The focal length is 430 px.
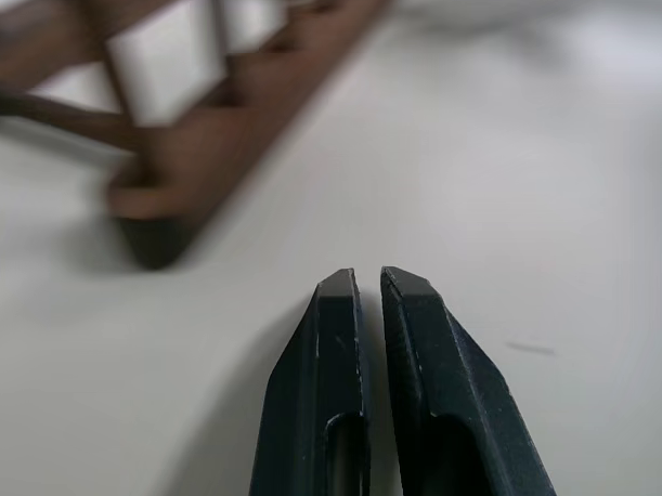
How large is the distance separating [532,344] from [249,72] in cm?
11.5

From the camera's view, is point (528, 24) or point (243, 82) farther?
point (528, 24)

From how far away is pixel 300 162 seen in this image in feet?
0.474

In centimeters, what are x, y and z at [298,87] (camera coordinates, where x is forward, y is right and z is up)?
(15.0, -1.1, 5.7)

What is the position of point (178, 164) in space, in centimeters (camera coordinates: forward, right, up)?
(10.8, -3.9, 2.1)

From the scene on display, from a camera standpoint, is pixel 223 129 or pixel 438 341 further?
pixel 223 129

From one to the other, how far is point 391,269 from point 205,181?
0.175 ft

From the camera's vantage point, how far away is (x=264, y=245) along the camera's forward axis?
120mm

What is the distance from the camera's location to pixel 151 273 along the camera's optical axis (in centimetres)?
11.4

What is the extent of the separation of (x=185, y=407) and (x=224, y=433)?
0.010m

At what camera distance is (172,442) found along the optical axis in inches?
3.40

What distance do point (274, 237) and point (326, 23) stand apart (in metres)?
0.100

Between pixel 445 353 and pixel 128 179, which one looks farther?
pixel 128 179

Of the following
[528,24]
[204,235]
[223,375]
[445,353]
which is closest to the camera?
[445,353]

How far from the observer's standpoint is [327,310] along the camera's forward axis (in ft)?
0.256

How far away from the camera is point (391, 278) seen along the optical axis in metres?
0.092

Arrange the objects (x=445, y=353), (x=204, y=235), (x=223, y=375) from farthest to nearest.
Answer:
(x=204, y=235) → (x=223, y=375) → (x=445, y=353)

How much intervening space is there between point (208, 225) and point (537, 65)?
0.168m

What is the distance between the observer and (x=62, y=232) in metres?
0.120

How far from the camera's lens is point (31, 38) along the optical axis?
164 millimetres

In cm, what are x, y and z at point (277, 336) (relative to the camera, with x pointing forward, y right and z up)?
(10.3, -1.3, -2.1)

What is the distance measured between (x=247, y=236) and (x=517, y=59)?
15.9 centimetres

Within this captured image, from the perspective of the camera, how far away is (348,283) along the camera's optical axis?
0.297 ft
